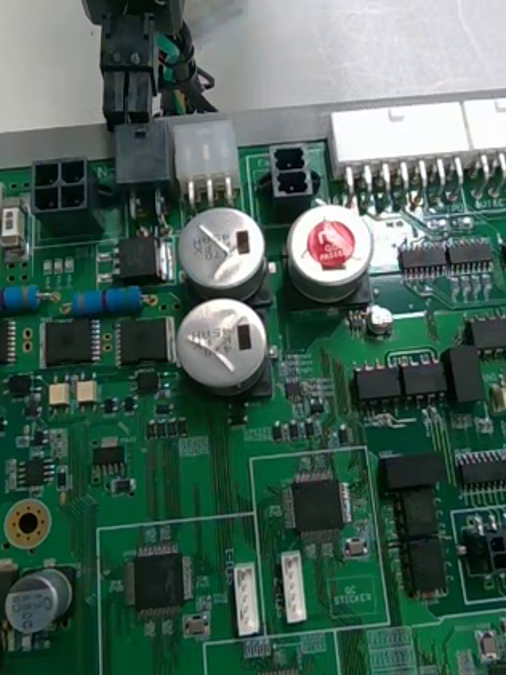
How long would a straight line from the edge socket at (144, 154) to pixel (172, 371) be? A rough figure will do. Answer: 5 centimetres.
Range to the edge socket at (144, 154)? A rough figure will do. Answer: 14 centimetres.
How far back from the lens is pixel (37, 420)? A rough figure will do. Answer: 14 centimetres.
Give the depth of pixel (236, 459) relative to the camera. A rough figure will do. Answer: 14 centimetres.
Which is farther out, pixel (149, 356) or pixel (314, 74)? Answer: Pixel (314, 74).
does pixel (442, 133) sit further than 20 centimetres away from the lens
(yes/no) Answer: No.
